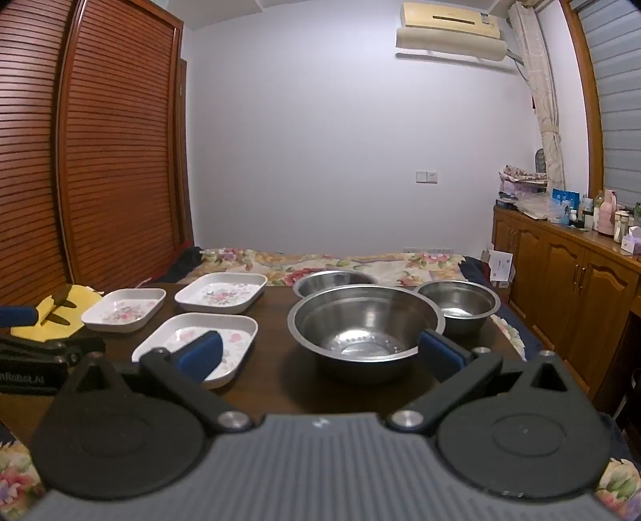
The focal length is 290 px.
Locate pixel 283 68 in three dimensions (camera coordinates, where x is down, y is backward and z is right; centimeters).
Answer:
(-157.7, -200.9, -32.0)

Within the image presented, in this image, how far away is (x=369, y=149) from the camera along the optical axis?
2146 mm

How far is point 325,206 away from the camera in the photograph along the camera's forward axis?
2.32 m

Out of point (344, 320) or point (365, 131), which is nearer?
point (344, 320)

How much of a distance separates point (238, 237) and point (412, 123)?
67.74 inches

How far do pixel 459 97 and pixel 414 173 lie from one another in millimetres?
766

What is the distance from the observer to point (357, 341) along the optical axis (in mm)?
385

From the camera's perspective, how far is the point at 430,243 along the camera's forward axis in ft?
7.54

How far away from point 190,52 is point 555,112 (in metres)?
3.09

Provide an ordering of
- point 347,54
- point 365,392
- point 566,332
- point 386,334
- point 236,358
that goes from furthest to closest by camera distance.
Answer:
point 347,54 → point 566,332 → point 386,334 → point 236,358 → point 365,392

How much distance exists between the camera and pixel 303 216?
2.36 meters

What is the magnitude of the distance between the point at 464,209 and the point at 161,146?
2.15 metres

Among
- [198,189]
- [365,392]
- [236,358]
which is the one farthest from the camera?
[198,189]

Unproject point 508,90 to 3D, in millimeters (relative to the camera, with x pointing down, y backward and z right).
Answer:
(-1443, -1803, 1541)

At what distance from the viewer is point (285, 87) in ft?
6.76

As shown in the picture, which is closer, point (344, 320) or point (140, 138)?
point (344, 320)

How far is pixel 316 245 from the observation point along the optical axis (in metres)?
2.42

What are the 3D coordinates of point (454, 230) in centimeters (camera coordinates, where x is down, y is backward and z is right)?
(-27.2, -223.6, 106.5)

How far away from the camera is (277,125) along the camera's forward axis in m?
2.16

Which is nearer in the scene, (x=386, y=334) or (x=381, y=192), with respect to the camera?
(x=386, y=334)

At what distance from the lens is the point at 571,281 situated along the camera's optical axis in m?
1.11

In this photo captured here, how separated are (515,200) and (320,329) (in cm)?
207.1

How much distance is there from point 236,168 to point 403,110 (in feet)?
4.67
